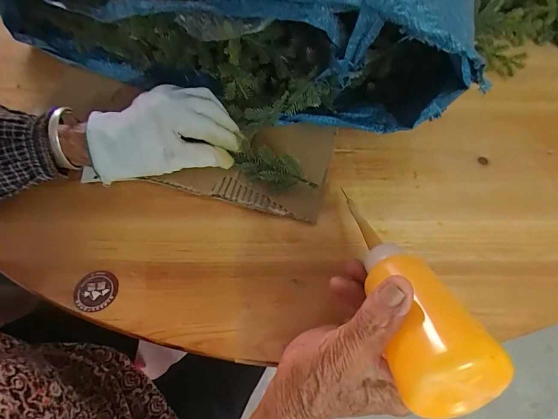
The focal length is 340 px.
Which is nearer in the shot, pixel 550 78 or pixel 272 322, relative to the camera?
pixel 272 322

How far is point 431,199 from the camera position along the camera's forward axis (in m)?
0.34

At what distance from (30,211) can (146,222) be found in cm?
10.6

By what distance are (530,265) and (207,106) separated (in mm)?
334

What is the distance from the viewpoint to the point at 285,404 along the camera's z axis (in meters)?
0.21

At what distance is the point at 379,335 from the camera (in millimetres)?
182

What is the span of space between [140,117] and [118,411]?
1.050ft

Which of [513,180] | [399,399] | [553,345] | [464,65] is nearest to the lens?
[399,399]

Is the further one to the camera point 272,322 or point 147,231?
point 147,231

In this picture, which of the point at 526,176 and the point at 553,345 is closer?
the point at 526,176

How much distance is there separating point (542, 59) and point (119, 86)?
1.835ft

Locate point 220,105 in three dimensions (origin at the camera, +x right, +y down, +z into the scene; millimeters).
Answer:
(-58, -103, 334)

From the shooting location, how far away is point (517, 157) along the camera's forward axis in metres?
0.38

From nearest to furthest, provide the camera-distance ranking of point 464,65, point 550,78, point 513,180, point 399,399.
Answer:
point 399,399 → point 464,65 → point 513,180 → point 550,78

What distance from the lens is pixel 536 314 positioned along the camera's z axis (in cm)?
28.3

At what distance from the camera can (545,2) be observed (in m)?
0.45

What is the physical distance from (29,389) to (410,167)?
1.280ft

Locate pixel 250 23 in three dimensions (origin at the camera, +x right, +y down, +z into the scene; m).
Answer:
(-0.025, -0.158, 0.287)

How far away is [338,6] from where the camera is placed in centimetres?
26.4

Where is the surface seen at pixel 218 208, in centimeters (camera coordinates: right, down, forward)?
(-5.8, -0.1, 32.1)

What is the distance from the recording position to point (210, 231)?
310 mm

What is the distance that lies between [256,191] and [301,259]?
0.08 m

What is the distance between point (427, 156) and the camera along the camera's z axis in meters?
0.37
